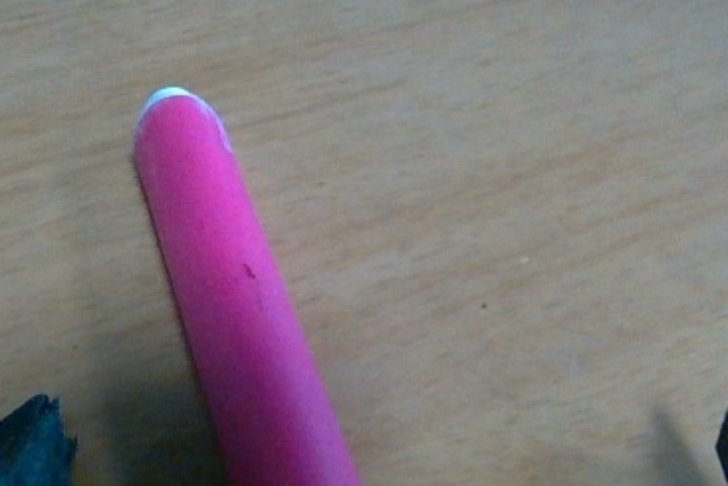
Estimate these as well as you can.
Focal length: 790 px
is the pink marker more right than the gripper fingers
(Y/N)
N
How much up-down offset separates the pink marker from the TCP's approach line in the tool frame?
It's 0.005 m up.
